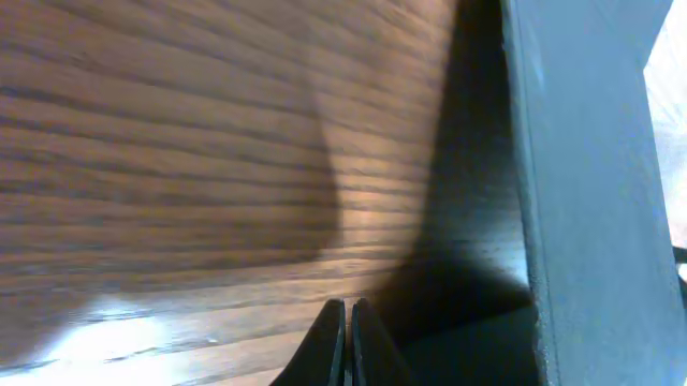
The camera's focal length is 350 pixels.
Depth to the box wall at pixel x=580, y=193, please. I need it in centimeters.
The camera is 10.4 centimeters from the box wall at pixel x=580, y=193.

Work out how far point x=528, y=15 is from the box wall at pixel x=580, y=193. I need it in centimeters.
Looks like 5.4 centimeters.

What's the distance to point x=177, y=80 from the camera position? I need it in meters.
Approximately 0.070 meters.

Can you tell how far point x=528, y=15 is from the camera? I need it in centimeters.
That's 9.7 centimeters.

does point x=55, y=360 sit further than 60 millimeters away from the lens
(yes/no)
Yes

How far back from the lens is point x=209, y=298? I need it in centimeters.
Somewhere near 9.0 centimeters.

